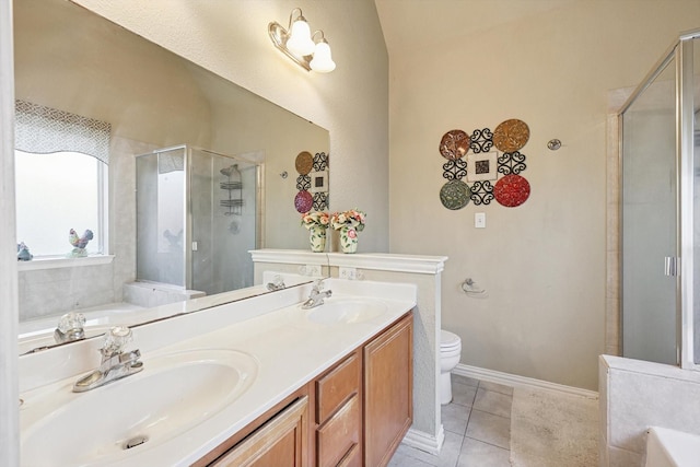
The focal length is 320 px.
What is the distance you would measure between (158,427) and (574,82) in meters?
2.92

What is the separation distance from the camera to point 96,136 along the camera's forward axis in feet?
3.09

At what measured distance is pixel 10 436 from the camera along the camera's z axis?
0.29 m

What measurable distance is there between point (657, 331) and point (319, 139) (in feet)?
7.05

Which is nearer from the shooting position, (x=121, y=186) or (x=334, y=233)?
(x=121, y=186)

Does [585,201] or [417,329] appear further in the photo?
[585,201]

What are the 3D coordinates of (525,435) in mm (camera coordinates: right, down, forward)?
(1010, 1165, 1822)

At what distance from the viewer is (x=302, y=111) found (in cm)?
182

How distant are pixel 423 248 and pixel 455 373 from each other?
1.04 m

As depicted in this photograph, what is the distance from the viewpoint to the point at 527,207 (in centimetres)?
232

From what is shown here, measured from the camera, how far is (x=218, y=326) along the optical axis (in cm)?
125

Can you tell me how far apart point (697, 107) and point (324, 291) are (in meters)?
1.88

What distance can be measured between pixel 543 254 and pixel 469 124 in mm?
1129

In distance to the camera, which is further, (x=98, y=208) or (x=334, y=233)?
(x=334, y=233)

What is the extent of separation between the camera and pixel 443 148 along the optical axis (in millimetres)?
2594

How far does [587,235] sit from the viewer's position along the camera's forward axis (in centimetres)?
217

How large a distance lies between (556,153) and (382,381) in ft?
6.50

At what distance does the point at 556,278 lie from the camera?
2258mm

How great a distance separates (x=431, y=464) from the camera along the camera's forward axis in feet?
5.35

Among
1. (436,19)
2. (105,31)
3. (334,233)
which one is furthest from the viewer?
(436,19)

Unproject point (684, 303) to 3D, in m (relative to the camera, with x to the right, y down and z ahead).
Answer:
(1.35, 0.28, 1.28)

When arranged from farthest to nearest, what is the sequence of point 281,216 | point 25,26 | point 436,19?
point 436,19
point 281,216
point 25,26

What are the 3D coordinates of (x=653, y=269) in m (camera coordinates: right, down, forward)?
(1.70, 0.20, 1.77)
